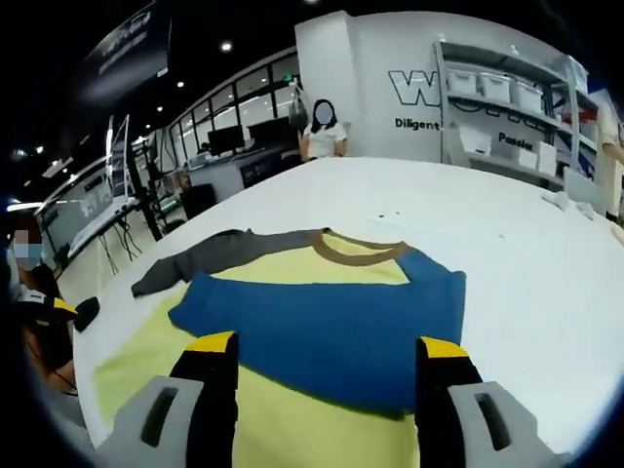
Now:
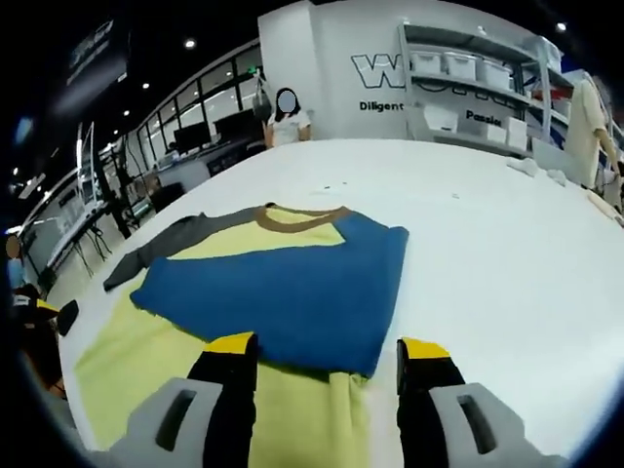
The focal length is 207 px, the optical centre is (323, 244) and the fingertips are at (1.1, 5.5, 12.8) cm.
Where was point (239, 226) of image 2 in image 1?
[294, 251]
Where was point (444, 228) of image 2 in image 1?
[493, 272]
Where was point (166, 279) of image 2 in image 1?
[209, 299]
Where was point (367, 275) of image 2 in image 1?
[432, 320]
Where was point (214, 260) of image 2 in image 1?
[267, 287]
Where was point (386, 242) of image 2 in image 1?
[449, 287]
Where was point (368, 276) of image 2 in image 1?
[433, 321]
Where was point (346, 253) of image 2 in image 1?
[410, 294]
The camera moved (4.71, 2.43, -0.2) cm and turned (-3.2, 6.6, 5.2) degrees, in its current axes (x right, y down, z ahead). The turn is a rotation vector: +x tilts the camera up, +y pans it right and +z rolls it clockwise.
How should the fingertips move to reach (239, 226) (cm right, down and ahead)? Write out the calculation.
In image 1: (294, 251)
Lens distortion: too large to triangulate
Depth ≈ 28.2 cm
Right of the camera ≈ -12.2 cm
Down from the camera ≈ -2.6 cm
From the fingertips = (right, down, depth) - fingertips = (-12.2, -2.6, 28.2) - (1.1, 5.5, 12.8) = (-13.3, -8.1, 15.4) cm
Between the fingers? no
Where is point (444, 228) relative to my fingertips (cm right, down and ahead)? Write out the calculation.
In image 1: (493, 272)
Lens distortion: too large to triangulate
Depth ≈ 22.2 cm
Right of the camera ≈ 14.8 cm
Down from the camera ≈ -2.0 cm
From the fingertips = (right, down, depth) - fingertips = (14.8, -2.0, 22.2) - (1.1, 5.5, 12.8) = (13.7, -7.5, 9.4) cm
Between the fingers? no
